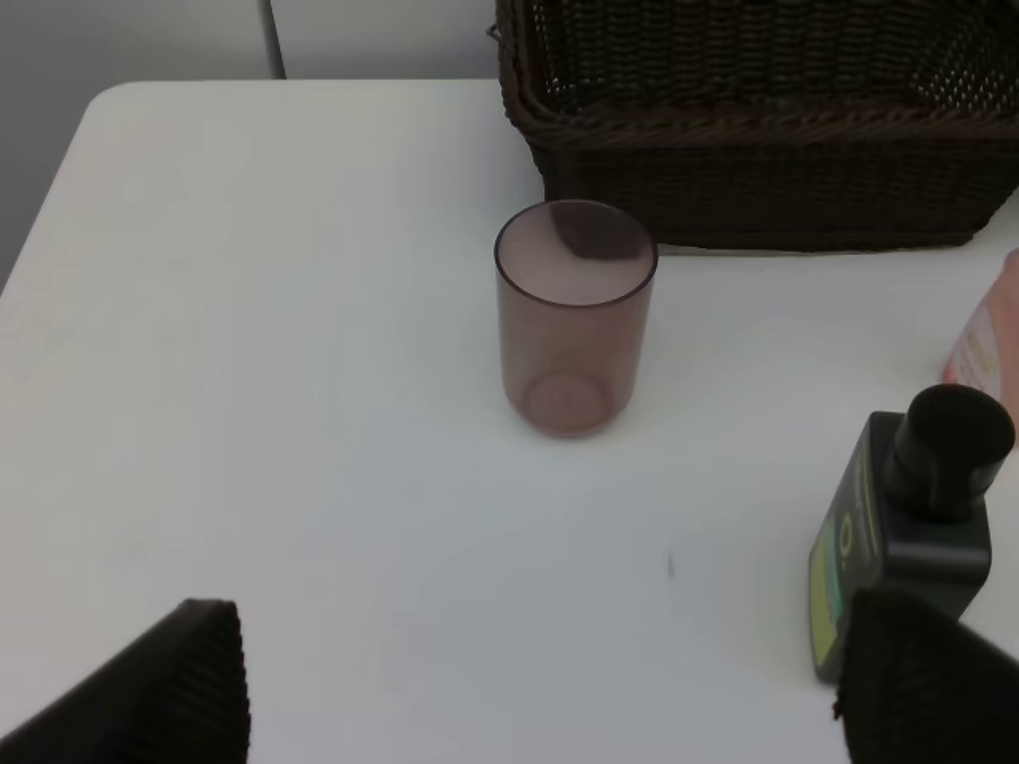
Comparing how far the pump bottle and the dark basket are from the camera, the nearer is the pump bottle.
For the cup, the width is 2.5 inches.
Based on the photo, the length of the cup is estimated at 4.4 inches.
